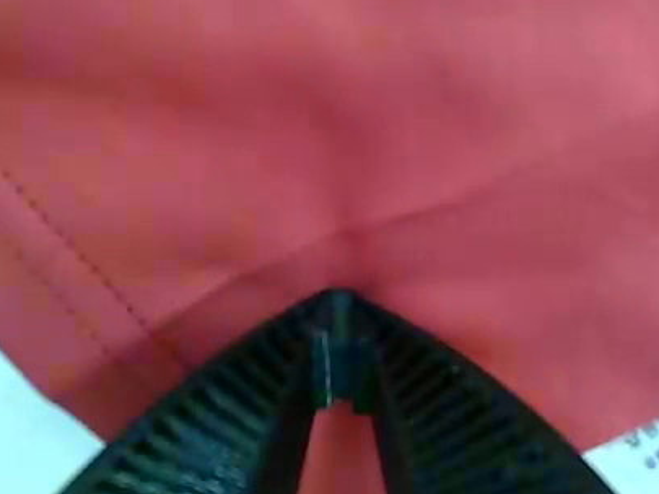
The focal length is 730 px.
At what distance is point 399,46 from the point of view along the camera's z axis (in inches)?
4.18

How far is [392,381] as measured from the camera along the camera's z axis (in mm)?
101

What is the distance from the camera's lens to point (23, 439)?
13.8cm

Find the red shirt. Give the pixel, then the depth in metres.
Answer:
(549,142), 0.112 metres

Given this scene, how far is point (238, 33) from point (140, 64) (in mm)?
15

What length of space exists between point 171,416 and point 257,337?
0.061ft

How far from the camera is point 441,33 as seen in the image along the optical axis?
106mm

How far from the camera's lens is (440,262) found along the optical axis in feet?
0.39

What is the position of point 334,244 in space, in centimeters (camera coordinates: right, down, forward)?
(0.1, 0.0, 12.0)

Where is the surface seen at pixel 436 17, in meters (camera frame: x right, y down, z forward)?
(0.016, -0.034, 0.105)

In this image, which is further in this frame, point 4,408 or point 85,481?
point 4,408

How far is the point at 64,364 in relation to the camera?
124mm

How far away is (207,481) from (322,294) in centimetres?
3.9

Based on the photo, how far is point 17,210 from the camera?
117 millimetres

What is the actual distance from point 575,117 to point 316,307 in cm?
5.0

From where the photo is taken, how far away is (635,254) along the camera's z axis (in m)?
0.12

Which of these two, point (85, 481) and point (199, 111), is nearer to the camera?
point (85, 481)

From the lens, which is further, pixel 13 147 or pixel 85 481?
pixel 13 147
